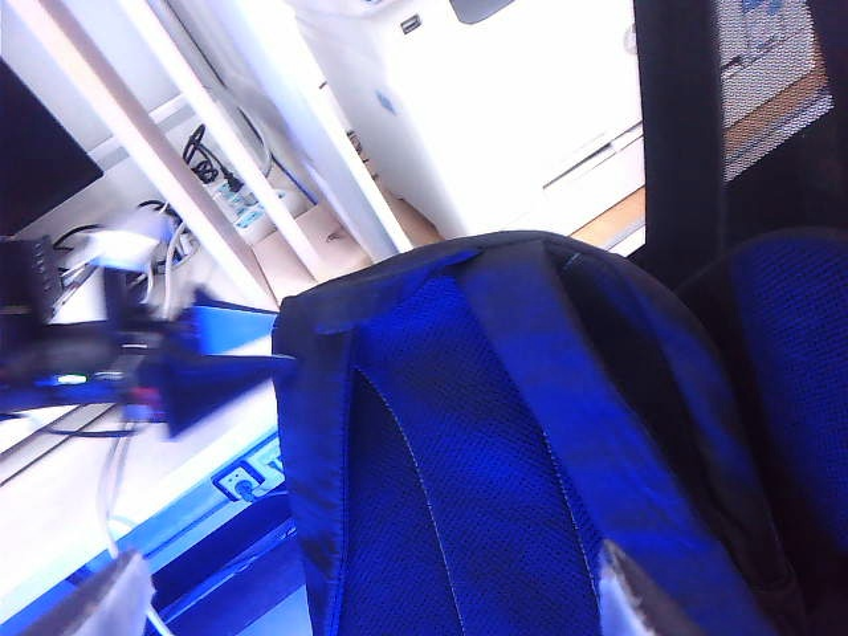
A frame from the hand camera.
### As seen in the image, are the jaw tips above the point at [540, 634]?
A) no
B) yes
B

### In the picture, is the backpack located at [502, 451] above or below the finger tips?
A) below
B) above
B

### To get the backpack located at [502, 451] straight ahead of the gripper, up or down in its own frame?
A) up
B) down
B

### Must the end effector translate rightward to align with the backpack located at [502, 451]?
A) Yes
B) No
A

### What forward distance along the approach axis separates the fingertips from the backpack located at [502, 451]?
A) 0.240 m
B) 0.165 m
A

